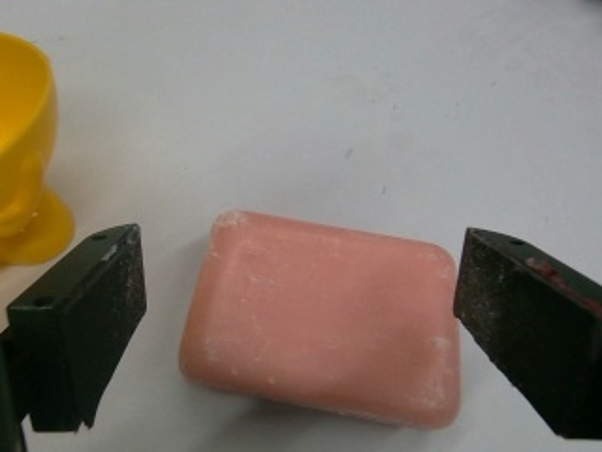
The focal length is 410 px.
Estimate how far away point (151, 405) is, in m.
0.13
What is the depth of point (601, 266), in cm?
15.4
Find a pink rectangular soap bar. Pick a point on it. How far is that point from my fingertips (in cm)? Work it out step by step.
Where the fingertips would meet: pixel (294, 253), depth ≈ 11.4 cm
Pink rectangular soap bar: pixel (322, 328), depth ≈ 11.1 cm
Forward = object depth - fingertip depth = 11.1 - 11.4 = -0.3 cm
Right of the fingertips ≈ 0.8 cm
Down from the fingertips ≈ 2.0 cm
Total distance = √(forward² + right² + down²) = √((-0.3)² + 0.8² + 2.0²) = 2.2 cm
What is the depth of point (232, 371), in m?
0.11
